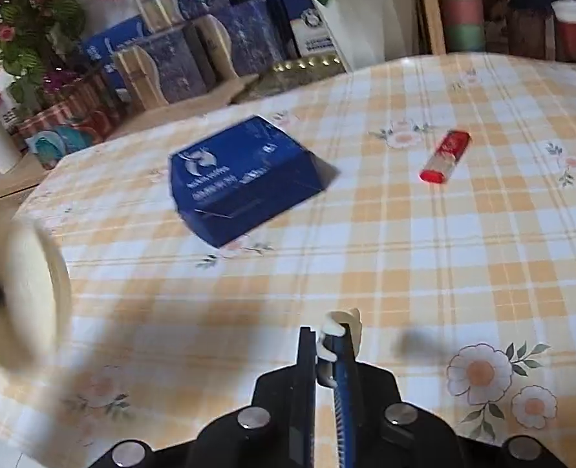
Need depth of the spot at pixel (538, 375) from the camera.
0.182m
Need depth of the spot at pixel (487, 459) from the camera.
0.065m
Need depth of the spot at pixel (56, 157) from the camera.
0.828m
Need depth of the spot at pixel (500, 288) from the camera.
0.235m
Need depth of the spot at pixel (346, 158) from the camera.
0.402m
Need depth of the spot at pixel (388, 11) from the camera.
0.509m
